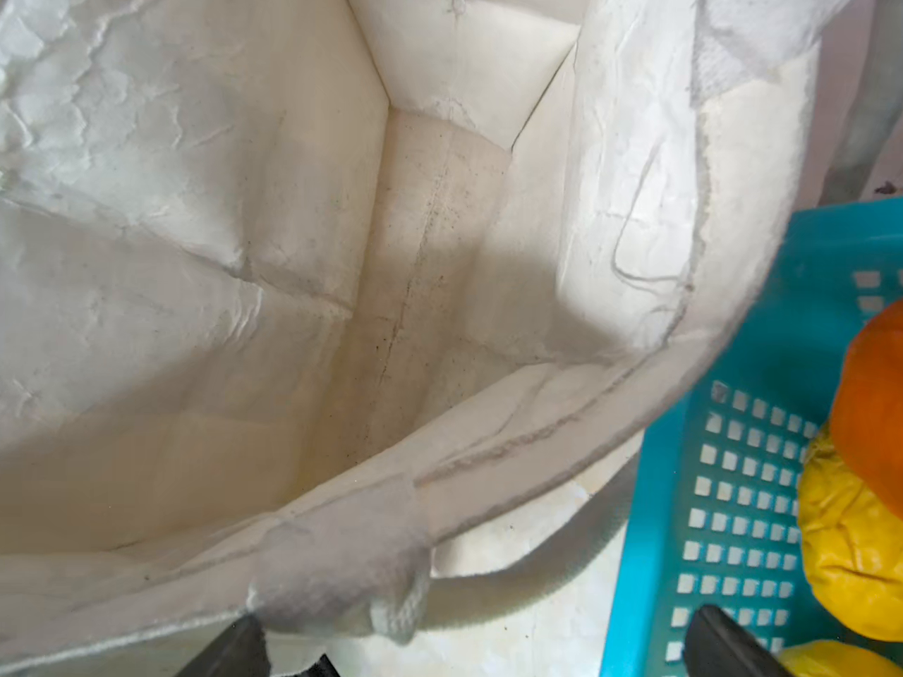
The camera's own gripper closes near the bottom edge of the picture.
What's the camera depth reading for the teal basket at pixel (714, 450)?
1) 169 mm 2) 70 mm 3) 264 mm 4) 109 mm
1) 169 mm
For alignment with the teal basket, would you move the gripper left or right?
1) right 2) left
1) right
Could you work out how far sideways the hand must move to line up with the small yellow fruit at pixel (902, 589)?
1) left by 139 mm 2) right by 139 mm
2) right by 139 mm
how far till the fingertips are even with the small yellow fruit at pixel (902, 589)
1) 27 mm 2) 43 mm
2) 43 mm
